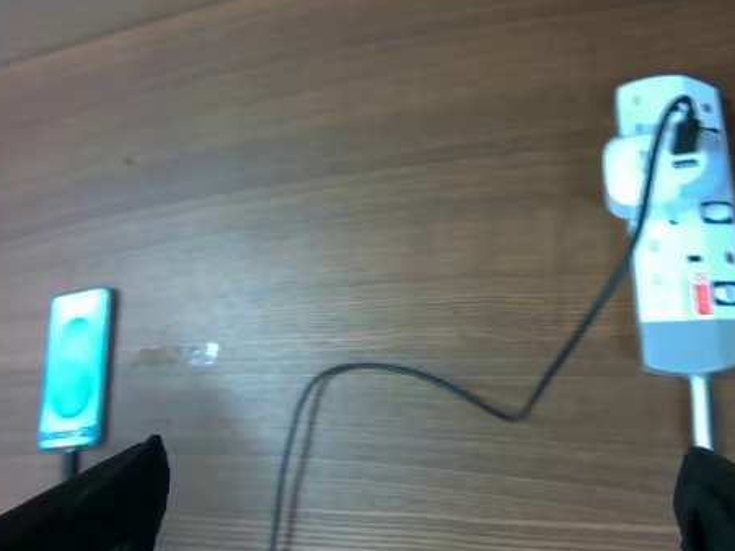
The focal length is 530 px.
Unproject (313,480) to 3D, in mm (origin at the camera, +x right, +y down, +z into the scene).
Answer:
(-39, 153, 401)

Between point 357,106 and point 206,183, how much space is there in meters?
0.164

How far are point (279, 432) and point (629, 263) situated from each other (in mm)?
292

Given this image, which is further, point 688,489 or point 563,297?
point 563,297

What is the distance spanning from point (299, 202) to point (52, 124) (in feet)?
1.160

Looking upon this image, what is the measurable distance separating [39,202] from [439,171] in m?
0.448

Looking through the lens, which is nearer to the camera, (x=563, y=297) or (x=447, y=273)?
(x=563, y=297)

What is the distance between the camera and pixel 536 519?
0.334 m

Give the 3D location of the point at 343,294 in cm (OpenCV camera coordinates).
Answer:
(-1.9, 1.5, 43.3)

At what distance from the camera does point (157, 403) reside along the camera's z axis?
47.5cm

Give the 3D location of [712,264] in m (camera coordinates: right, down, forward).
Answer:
(0.217, -0.007, 0.310)

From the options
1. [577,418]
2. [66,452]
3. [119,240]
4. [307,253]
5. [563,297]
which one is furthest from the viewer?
[119,240]

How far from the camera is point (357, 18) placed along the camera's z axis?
50.6cm

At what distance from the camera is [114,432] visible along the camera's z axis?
48.4 cm

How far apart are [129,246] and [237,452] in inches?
9.31

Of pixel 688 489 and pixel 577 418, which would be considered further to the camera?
pixel 577 418

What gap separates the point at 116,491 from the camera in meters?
0.084

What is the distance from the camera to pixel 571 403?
34.4cm

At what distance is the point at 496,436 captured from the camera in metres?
0.358

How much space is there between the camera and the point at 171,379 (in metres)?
0.476

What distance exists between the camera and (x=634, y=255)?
34.7cm

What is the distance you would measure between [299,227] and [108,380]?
0.225m

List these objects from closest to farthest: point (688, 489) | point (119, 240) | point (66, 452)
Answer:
point (688, 489) < point (66, 452) < point (119, 240)
